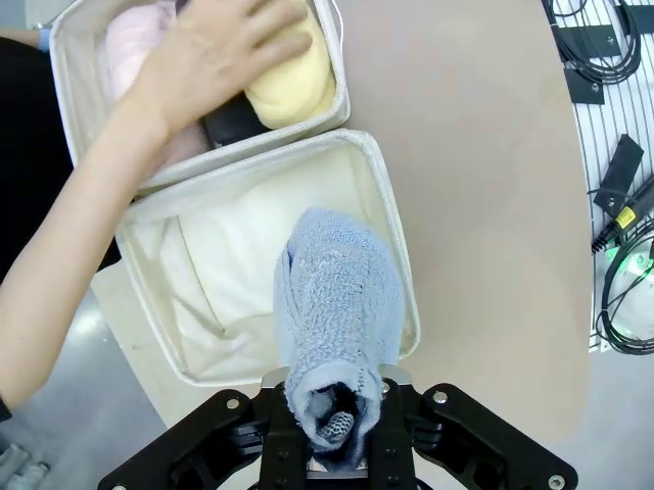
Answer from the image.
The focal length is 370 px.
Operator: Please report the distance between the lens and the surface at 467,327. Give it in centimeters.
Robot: Roughly 47.6 cm from the viewpoint.
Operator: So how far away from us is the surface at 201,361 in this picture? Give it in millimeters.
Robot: The depth is 424 mm.
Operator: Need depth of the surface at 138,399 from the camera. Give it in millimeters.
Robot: It's roughly 1741 mm from the lens.
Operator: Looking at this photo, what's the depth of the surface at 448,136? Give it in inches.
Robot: Somewhere near 16.0 in.
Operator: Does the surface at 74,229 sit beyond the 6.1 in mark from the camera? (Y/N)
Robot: Y
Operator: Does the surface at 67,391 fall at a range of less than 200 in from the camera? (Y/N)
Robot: Y
